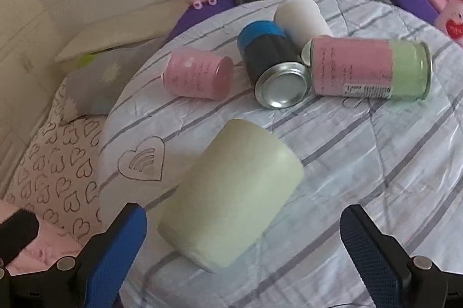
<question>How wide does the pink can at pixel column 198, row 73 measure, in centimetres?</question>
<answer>5.7 centimetres</answer>
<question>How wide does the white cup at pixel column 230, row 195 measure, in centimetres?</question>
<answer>7.1 centimetres</answer>
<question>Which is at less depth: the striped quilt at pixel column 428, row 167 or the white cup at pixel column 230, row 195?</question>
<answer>the white cup</answer>
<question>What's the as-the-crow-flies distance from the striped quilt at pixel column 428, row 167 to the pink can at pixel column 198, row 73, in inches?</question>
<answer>10.4 inches</answer>
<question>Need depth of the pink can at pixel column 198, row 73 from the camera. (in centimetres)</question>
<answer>30.8 centimetres</answer>
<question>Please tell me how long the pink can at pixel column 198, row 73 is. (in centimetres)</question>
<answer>8.1 centimetres</answer>
